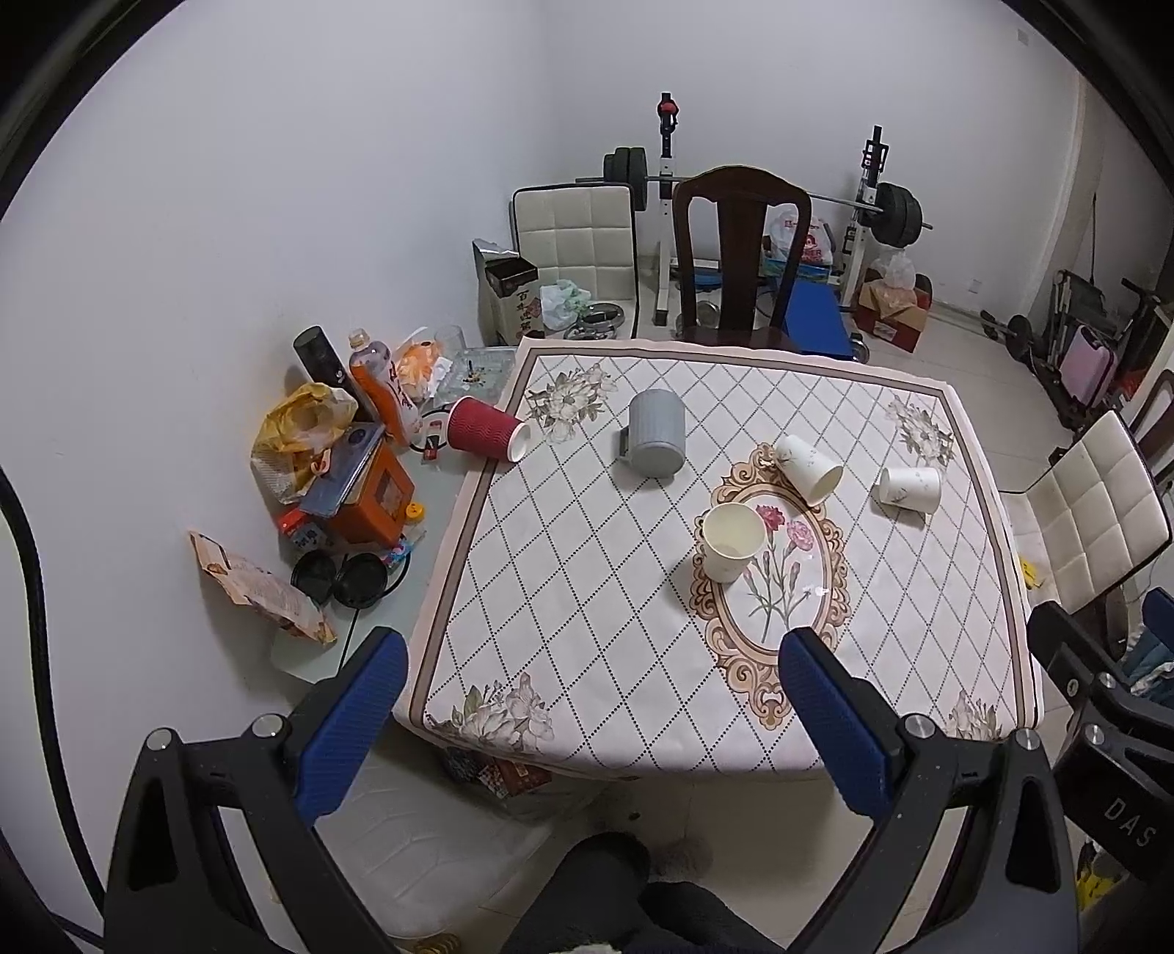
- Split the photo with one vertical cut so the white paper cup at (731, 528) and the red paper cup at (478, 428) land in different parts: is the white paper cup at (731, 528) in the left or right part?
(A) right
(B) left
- A
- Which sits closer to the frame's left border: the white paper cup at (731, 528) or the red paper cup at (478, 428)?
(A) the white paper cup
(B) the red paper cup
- B
